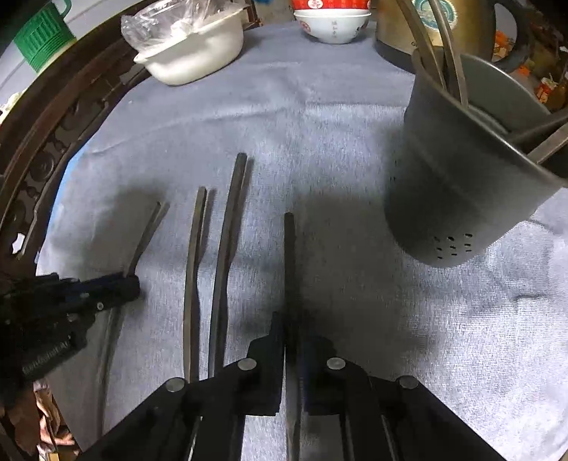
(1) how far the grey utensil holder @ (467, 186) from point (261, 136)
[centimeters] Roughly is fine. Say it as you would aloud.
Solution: Sixteen centimetres
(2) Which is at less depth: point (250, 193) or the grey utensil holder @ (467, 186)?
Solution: The grey utensil holder @ (467, 186)
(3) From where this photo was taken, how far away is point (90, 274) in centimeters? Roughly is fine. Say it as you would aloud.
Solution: Seventeen centimetres
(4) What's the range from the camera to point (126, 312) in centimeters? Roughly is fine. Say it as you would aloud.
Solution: Fourteen centimetres
